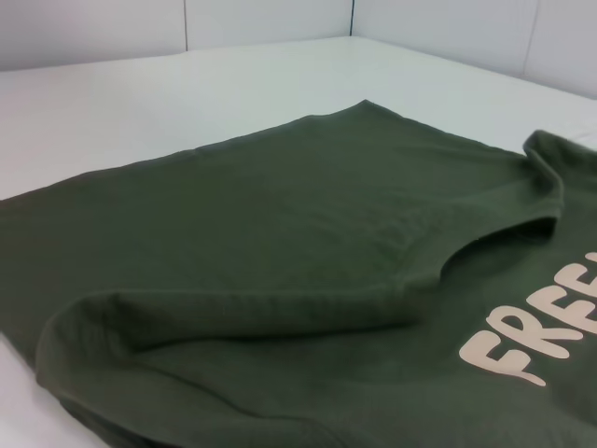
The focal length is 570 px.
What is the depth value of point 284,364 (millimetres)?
Roughly 297 millimetres

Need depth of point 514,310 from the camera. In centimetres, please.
Roughly 35.2 centimetres

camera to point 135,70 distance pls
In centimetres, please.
Roughly 80.6 centimetres

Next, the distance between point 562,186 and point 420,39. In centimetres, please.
Roughly 61.0 centimetres

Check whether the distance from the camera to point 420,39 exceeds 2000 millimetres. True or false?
False

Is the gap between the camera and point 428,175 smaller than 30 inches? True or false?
True

